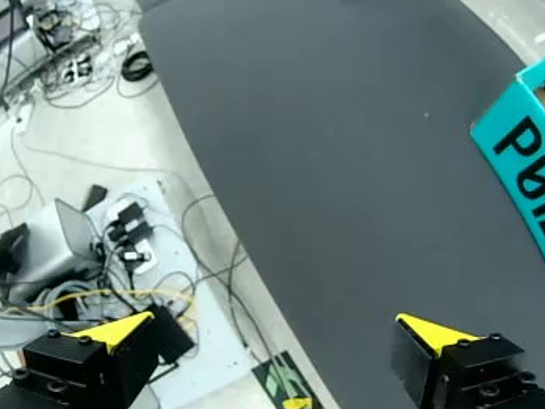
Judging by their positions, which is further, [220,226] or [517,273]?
[220,226]

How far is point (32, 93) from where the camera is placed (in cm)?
149.5

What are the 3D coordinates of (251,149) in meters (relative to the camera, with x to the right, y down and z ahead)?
(-0.031, -0.080, 0.481)

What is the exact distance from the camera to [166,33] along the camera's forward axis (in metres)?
0.570

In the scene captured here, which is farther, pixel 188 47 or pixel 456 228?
pixel 188 47

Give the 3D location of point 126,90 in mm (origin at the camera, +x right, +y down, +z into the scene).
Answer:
(-725, -564, 1460)

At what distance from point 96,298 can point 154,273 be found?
240mm

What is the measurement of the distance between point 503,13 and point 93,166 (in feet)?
9.089

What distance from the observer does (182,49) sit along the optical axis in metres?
0.552

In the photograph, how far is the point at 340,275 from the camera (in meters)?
0.420

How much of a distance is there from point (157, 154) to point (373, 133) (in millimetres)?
1079

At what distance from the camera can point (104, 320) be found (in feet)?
3.222

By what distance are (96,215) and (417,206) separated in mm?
1122

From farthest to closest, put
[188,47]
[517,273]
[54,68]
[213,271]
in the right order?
[54,68] > [213,271] > [188,47] > [517,273]

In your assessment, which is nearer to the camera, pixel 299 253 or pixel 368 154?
pixel 299 253

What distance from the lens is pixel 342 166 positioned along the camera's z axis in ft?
1.531

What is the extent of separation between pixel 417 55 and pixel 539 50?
203.4cm

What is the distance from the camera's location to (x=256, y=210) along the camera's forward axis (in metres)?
0.453

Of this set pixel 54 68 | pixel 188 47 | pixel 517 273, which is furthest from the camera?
pixel 54 68

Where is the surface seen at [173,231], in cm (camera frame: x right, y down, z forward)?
(-34.5, 9.2, 111.5)

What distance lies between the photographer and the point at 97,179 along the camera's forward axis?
1.321m

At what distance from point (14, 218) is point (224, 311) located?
115.6 centimetres

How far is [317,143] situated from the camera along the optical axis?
480 mm
